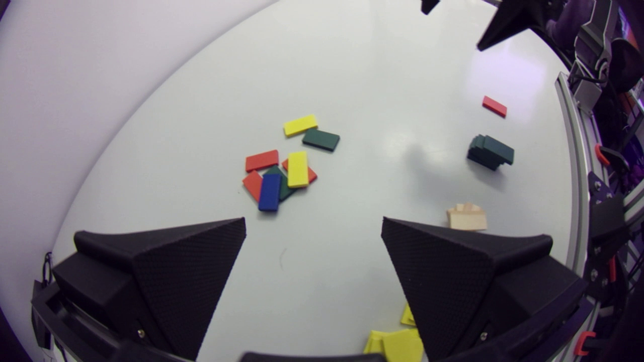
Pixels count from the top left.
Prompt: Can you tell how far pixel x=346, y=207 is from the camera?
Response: 0.22 m

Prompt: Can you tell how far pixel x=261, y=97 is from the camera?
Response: 0.35 m

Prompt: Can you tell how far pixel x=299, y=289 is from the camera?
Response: 0.19 m

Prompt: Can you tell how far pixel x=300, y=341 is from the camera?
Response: 0.16 m

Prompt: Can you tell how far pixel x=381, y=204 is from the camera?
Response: 0.22 m

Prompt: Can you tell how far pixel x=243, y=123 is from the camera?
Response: 0.32 m

